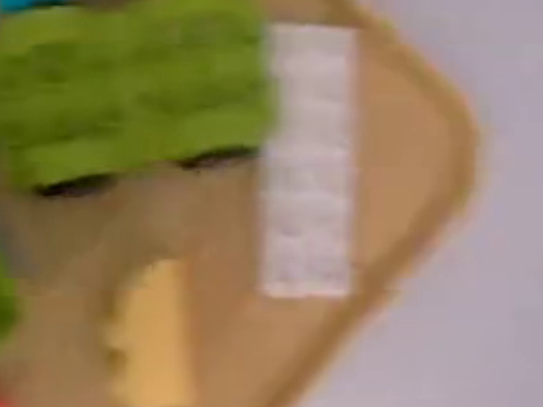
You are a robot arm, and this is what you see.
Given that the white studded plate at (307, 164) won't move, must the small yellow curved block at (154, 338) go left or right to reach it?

right

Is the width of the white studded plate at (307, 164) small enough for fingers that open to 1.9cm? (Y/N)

N

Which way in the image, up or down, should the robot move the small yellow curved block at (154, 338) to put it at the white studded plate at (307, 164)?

up

